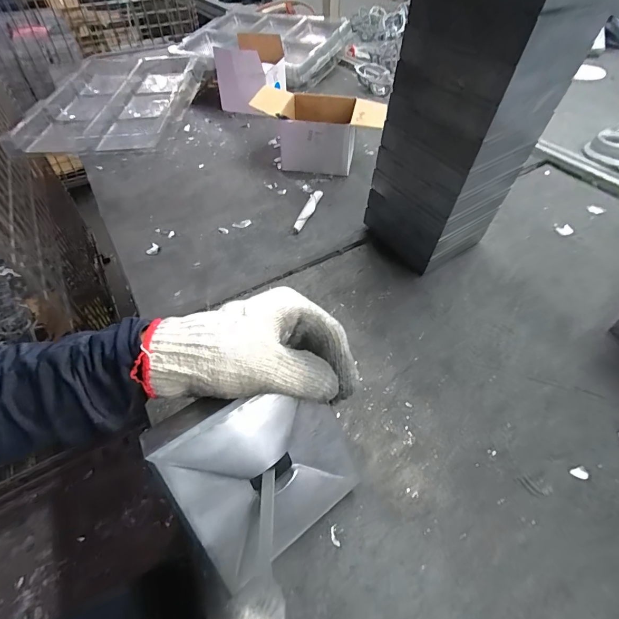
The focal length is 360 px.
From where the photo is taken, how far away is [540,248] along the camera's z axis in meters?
0.55

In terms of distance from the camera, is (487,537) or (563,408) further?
(563,408)

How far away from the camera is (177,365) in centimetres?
25.3

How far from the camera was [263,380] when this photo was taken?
0.25 meters

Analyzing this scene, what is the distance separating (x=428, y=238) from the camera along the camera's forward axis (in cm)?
46.7

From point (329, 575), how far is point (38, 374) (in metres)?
0.27

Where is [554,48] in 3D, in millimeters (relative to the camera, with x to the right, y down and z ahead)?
(216, -231, 302)

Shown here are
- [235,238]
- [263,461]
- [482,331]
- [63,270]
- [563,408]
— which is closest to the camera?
[263,461]

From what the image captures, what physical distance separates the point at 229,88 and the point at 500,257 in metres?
0.69

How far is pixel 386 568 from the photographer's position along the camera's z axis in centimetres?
30.9

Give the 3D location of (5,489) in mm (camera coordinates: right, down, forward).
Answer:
(-725, 424, 900)

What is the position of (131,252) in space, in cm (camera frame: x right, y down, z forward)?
(-26.7, -8.7, 53.5)

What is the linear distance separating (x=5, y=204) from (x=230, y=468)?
2.549 feet

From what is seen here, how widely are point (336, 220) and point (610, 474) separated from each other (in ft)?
1.48

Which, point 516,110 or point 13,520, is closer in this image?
point 516,110

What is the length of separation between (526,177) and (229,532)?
2.347 feet

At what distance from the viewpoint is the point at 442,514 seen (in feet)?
1.08

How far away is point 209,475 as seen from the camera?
0.835 feet

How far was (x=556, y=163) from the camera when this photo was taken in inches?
27.06

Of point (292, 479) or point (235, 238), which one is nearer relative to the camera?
point (292, 479)

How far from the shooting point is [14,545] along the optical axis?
0.97 m

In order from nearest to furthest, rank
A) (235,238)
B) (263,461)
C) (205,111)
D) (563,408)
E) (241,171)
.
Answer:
(263,461) → (563,408) → (235,238) → (241,171) → (205,111)

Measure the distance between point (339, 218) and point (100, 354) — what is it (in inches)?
17.09
